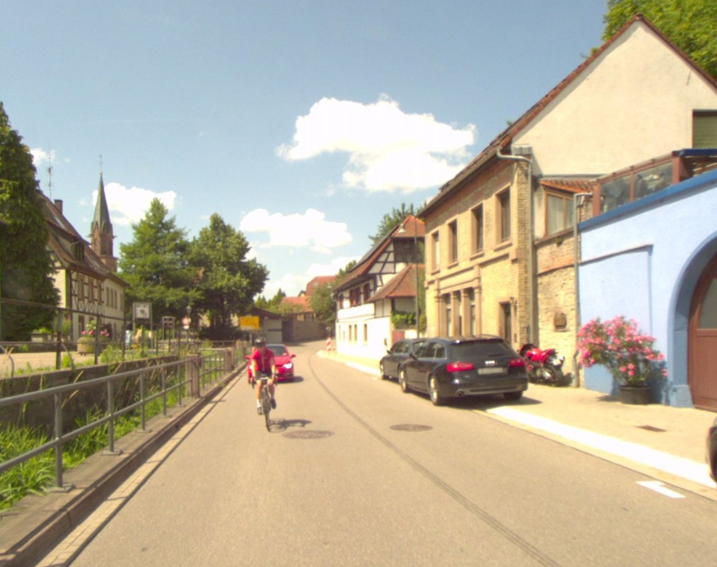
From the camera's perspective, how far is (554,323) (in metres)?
15.5

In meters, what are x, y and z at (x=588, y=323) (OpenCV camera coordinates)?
(5.34, 1.00, 13.76)

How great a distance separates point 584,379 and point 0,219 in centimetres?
2715

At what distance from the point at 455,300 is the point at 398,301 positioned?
9460mm

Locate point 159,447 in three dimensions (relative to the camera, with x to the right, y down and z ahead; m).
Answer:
(-3.07, 2.50, 7.94)

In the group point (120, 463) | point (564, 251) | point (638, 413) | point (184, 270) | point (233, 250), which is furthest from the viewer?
point (233, 250)

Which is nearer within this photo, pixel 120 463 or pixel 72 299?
pixel 120 463

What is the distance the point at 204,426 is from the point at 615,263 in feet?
30.6

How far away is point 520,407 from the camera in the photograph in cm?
1164

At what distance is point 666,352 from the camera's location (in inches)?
440

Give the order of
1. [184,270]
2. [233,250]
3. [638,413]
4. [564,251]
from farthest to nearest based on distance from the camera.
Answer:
[233,250], [184,270], [564,251], [638,413]

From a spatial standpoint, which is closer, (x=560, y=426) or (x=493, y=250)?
(x=560, y=426)

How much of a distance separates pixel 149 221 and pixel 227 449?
172 ft

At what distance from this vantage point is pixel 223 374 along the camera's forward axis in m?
23.2

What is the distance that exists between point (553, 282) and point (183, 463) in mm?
11602

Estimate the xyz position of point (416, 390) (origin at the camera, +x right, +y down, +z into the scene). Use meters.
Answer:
(1.39, 2.73, 14.05)

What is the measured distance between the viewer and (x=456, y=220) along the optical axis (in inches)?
875

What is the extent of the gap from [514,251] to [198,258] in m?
45.5

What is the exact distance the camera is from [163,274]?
191 feet

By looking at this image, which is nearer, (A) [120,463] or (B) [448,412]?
(A) [120,463]

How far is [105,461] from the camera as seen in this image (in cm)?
676

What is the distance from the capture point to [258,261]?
6394 centimetres

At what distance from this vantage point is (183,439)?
9127mm
